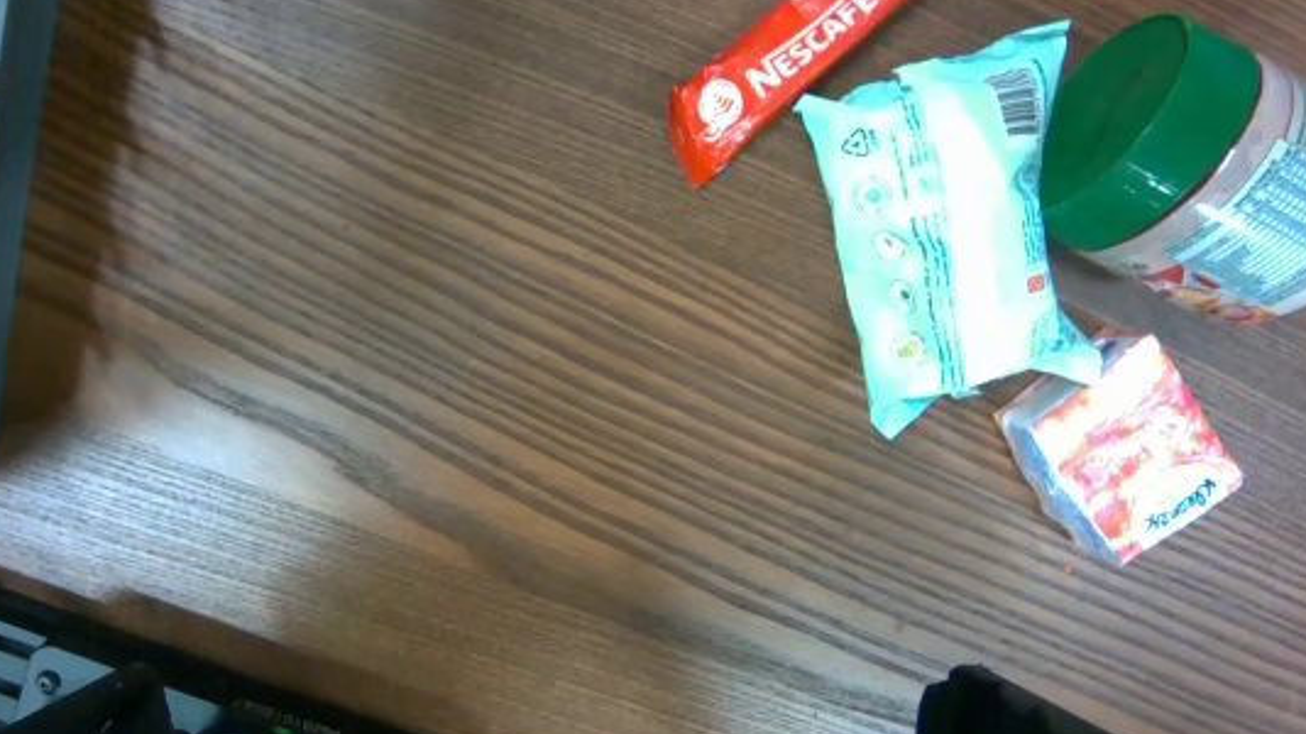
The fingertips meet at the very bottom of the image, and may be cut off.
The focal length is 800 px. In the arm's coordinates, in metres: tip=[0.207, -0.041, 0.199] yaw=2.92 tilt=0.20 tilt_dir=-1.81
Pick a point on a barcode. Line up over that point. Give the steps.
Barcode: at (1013, 84)
Going straight down, the gripper lands at: (553, 373)
Gap right in the image ≈ 0.143 m
Gap up in the image ≈ 0.100 m
Image right, in the arm's axes = (cos(yaw), sin(yaw)) = (cos(2.92), sin(2.92)) = (-0.976, 0.220)
Image up, in the arm's axes = (-sin(yaw), cos(yaw)) = (-0.220, -0.976)
Move = gap right × image right + gap up × image up = 0.143 × (-0.976, 0.220) + 0.100 × (-0.220, -0.976) = (-0.162, -0.066) m
Goal = tip + move = (0.207, -0.041) + (-0.162, -0.066) = (0.045, -0.107) m
Length of the move = √((-0.162)² + (-0.066)²) = 0.175 m
Lined up to begin with (within 0.02 m)? 0.175 ≥ 0.02, so no
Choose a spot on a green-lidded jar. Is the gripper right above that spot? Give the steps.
Green-lidded jar: at (1187, 182)
Going straight down, the gripper lands at: (553, 373)
Gap right in the image ≈ 0.178 m
Gap up in the image ≈ 0.070 m
Image right, in the arm's axes = (cos(yaw), sin(yaw)) = (cos(2.92), sin(2.92)) = (-0.976, 0.220)
Image up, in the arm's axes = (-sin(yaw), cos(yaw)) = (-0.220, -0.976)
Move = gap right × image right + gap up × image up = 0.178 × (-0.976, 0.220) + 0.070 × (-0.220, -0.976) = (-0.189, -0.029) m
Goal = tip + move = (0.207, -0.041) + (-0.189, -0.029) = (0.018, -0.070) m
Length of the move = √((-0.189)² + (-0.029)²) = 0.191 m
Lined up (within 0.02 m)? 0.191 ≥ 0.02, so no
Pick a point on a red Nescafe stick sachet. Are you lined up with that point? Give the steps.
Red Nescafe stick sachet: at (754, 81)
Going straight down, the gripper lands at: (553, 373)
Gap right in the image ≈ 0.067 m
Gap up in the image ≈ 0.102 m
Image right, in the arm's axes = (cos(yaw), sin(yaw)) = (cos(2.92), sin(2.92)) = (-0.976, 0.220)
Image up, in the arm's axes = (-sin(yaw), cos(yaw)) = (-0.220, -0.976)
Move = gap right × image right + gap up × image up = 0.067 × (-0.976, 0.220) + 0.102 × (-0.220, -0.976) = (-0.088, -0.085) m
Goal = tip + move = (0.207, -0.041) + (-0.088, -0.085) = (0.119, -0.126) m
Length of the move = √((-0.088)² + (-0.085)²) = 0.122 m
Lined up (within 0.02 m)? 0.122 ≥ 0.02, so no
